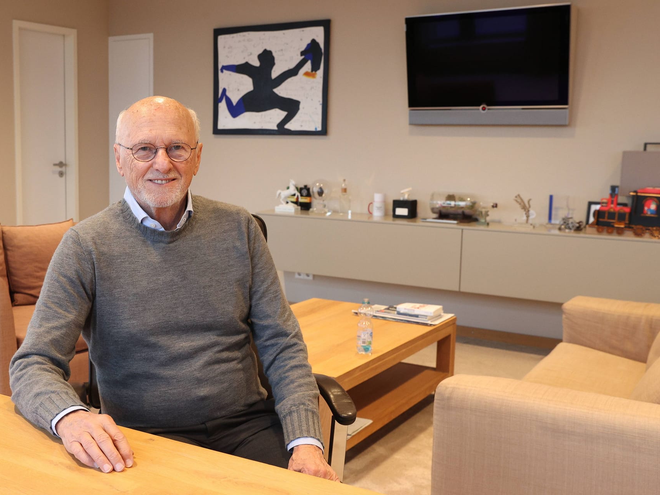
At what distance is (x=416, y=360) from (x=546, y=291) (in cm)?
85

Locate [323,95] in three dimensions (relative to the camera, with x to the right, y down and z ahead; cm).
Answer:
(-5, -111, 498)

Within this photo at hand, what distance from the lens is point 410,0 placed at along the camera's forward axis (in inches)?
181

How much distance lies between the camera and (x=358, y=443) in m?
2.82

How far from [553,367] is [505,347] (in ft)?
6.19

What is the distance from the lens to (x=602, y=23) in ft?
13.3

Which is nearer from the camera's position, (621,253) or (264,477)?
(264,477)

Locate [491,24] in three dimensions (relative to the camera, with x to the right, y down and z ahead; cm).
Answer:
(99, -136, 419)

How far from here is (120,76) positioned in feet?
19.5

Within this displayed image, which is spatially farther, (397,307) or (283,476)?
(397,307)

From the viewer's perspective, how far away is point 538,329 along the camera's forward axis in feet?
14.4

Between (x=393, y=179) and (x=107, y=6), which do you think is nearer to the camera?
(x=393, y=179)

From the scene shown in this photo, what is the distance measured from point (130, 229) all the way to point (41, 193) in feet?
14.8

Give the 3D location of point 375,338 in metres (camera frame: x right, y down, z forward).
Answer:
(0.19, 0.38, 2.87)

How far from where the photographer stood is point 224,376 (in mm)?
1650

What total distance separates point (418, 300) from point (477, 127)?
4.01 ft

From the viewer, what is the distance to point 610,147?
4.11 metres

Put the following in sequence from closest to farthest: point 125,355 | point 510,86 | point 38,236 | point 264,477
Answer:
1. point 264,477
2. point 125,355
3. point 38,236
4. point 510,86

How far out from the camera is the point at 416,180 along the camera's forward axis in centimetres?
473

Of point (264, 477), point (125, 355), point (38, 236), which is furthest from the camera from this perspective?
point (38, 236)

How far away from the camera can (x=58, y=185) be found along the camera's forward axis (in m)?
5.81

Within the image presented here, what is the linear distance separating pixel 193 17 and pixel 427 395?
3773 mm

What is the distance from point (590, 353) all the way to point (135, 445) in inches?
82.3
